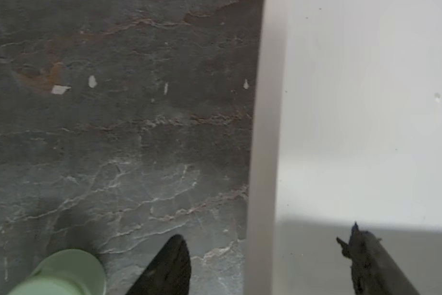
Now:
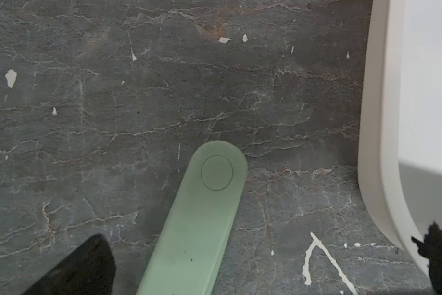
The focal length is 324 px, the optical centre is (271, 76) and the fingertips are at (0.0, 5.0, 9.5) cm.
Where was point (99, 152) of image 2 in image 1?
out of view
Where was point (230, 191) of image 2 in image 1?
out of view
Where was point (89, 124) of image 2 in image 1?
out of view
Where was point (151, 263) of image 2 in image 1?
out of view
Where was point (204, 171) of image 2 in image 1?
out of view
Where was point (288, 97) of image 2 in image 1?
[164, 160]
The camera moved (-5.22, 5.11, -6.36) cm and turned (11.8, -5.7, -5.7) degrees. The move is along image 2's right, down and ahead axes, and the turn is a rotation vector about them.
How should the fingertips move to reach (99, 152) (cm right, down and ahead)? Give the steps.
In image 1: out of view, so can't triangulate
Depth by eye ≈ 18.9 cm
Right of the camera ≈ -10.1 cm
Down from the camera ≈ 4.1 cm
Offset = (right, down, depth) - fingertips = (-10.1, 4.1, 18.9) - (0.0, 5.0, 9.5) = (-10.1, -0.9, 9.4) cm
Between the fingers? no
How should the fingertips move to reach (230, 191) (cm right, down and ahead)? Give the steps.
In image 1: out of view, so can't triangulate
Depth by eye ≈ 16.5 cm
Right of the camera ≈ -2.1 cm
Down from the camera ≈ 5.5 cm
Offset = (right, down, depth) - fingertips = (-2.1, 5.5, 16.5) - (0.0, 5.0, 9.5) = (-2.1, 0.5, 7.0) cm
Between the fingers? no
